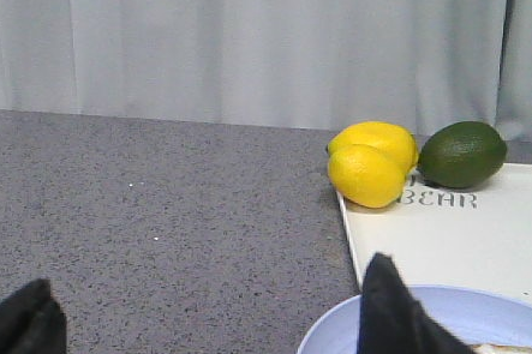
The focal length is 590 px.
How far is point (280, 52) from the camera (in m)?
0.72
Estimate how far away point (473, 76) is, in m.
0.71
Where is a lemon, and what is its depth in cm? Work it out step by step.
Pixel: (365, 175)
Endpoints: (329, 157), (400, 192)
Span in the image = √((400 - 329)² + (192 - 157)²) = 79 px
True span ≈ 7.4 cm
Distance = focal length × true span / span in the image = 590 × 7.4 / 79 = 55.3 cm
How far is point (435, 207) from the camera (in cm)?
58.8
